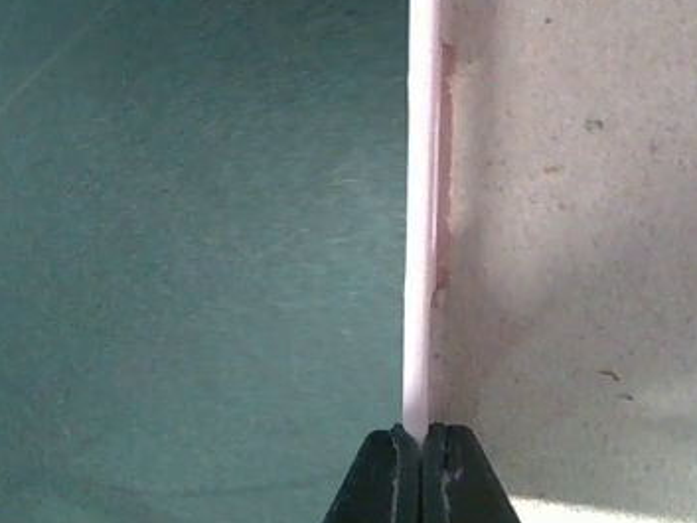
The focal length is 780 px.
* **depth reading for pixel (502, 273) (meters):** 0.102
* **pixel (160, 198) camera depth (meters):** 0.136
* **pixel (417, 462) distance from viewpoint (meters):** 0.094
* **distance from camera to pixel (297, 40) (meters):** 0.110
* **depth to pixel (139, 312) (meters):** 0.151
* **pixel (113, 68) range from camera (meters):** 0.129
